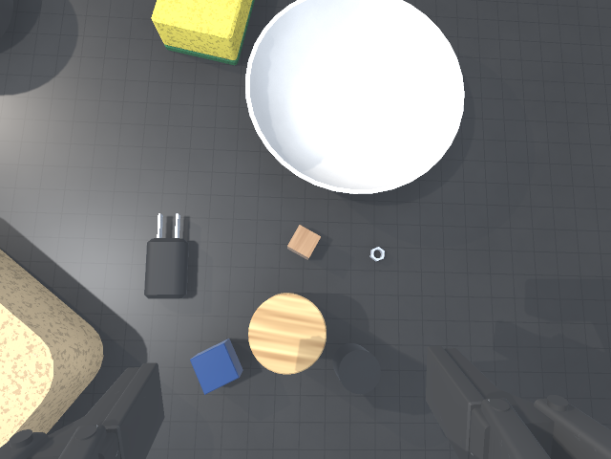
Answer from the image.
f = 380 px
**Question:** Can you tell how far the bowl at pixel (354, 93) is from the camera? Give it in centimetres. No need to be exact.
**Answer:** ~31 centimetres

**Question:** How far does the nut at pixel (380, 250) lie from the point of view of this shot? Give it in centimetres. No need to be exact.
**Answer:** ~29 centimetres

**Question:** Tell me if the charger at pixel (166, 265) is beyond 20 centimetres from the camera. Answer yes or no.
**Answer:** yes

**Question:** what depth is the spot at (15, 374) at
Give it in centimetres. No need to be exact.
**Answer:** ~27 centimetres

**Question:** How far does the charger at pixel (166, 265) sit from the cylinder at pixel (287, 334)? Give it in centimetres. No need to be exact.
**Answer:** ~11 centimetres

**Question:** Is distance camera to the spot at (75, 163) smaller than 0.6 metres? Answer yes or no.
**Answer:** yes

